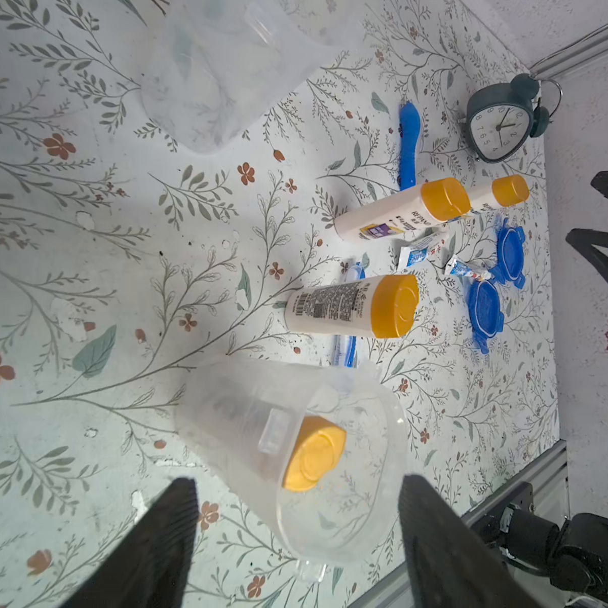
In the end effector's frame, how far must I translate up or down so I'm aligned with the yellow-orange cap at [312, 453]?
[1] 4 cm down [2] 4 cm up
1
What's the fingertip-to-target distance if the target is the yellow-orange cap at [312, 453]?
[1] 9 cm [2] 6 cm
2
